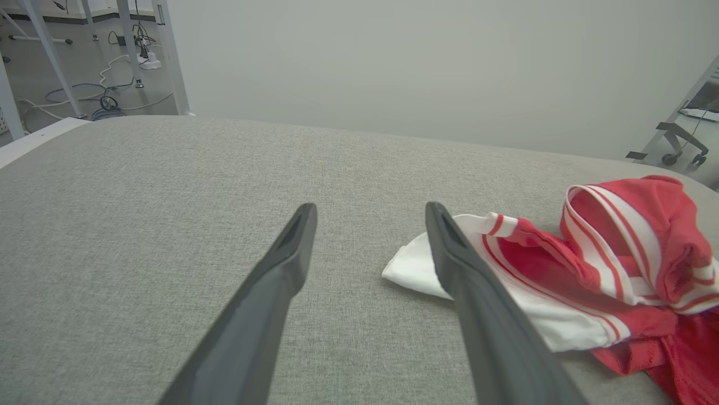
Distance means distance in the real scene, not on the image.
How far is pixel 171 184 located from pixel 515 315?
0.282 metres

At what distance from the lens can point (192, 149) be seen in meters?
0.299

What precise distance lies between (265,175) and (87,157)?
192 millimetres

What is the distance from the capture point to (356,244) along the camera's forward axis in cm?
21.9

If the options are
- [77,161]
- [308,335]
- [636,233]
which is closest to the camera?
[308,335]

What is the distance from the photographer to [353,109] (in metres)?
0.624

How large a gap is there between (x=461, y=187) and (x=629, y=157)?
77.2cm

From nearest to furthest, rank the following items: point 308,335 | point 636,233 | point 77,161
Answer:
point 308,335 → point 636,233 → point 77,161

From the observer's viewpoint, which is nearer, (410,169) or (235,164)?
(235,164)

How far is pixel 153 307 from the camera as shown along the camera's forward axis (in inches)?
6.38

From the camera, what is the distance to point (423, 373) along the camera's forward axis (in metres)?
0.156

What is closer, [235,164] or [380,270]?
[380,270]

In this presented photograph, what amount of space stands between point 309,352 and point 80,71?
1975 millimetres

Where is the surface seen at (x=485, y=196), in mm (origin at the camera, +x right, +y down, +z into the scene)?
(136, 3, 294)

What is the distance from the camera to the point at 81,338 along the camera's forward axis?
0.472ft

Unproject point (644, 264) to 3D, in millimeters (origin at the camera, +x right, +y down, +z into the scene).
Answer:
(189, 47, 173)

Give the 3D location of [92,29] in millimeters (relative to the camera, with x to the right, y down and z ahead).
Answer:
(-1881, -1159, 1816)

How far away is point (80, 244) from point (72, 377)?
0.326ft

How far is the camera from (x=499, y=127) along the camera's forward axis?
66.1 cm

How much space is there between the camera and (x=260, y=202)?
24.2cm

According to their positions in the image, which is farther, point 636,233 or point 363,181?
point 363,181

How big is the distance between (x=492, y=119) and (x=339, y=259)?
597 millimetres

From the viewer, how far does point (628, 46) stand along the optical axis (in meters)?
0.545
